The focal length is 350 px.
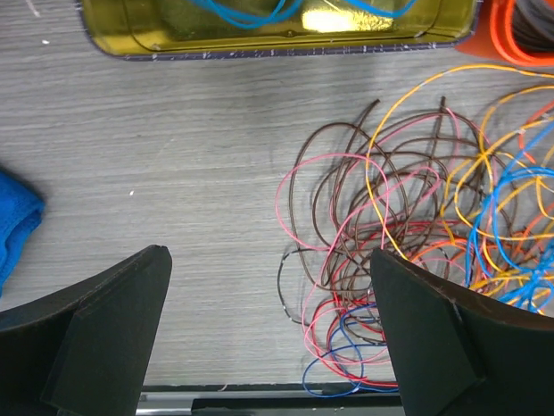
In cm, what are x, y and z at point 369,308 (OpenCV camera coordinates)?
(7.7, 8.3, 28.9)

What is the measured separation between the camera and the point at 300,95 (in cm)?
21.3

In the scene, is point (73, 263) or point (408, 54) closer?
point (408, 54)

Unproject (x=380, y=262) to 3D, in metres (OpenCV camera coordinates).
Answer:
(0.040, 0.021, 0.135)

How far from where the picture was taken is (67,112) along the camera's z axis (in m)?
0.221

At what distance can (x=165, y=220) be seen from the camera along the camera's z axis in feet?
0.845

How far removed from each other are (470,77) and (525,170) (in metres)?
0.078

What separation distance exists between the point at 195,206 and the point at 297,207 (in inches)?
2.87

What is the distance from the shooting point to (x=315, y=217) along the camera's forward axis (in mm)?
237

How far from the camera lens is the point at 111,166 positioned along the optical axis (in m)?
0.238

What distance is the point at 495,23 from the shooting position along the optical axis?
0.146m

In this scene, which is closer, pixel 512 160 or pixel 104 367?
pixel 104 367

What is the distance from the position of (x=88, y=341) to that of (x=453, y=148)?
22.4 cm

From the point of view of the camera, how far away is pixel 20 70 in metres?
0.209

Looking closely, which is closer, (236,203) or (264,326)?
(236,203)

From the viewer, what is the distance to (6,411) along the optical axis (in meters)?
0.062

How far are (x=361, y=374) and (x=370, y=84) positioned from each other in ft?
0.839

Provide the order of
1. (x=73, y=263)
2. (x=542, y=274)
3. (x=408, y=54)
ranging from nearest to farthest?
1. (x=408, y=54)
2. (x=542, y=274)
3. (x=73, y=263)

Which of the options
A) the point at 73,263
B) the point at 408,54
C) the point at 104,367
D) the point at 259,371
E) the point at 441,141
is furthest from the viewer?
the point at 259,371

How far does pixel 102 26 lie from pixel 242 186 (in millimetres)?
122

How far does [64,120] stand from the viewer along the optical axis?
223 millimetres

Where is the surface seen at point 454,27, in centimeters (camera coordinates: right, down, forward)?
(8.1, -8.2, 15.9)

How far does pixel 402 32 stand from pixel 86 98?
19.0cm
